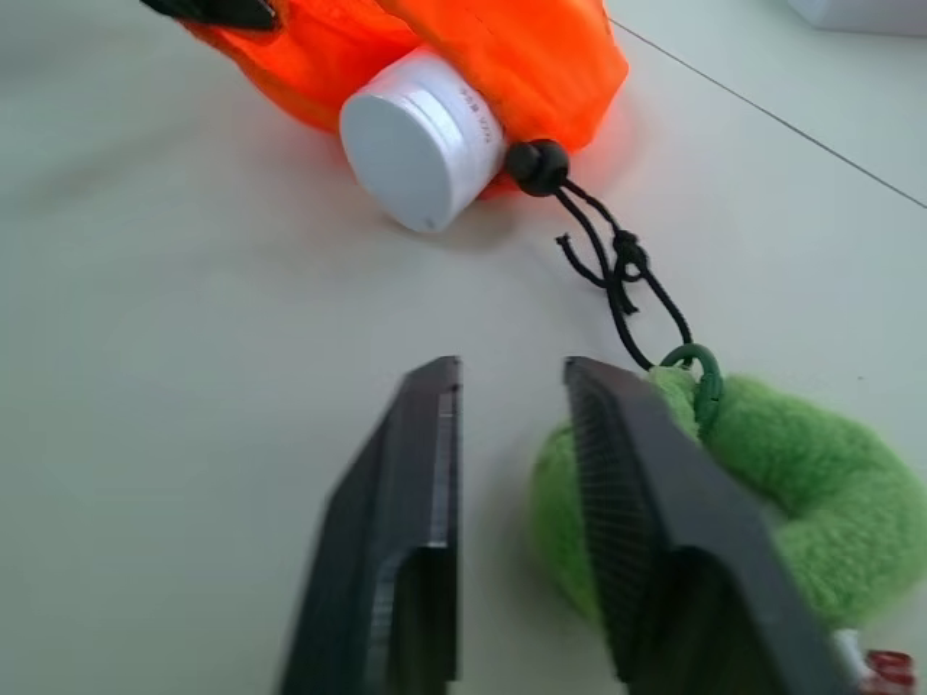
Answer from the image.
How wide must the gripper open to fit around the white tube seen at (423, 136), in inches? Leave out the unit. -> 1.7
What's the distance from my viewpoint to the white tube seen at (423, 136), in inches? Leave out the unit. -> 6.0
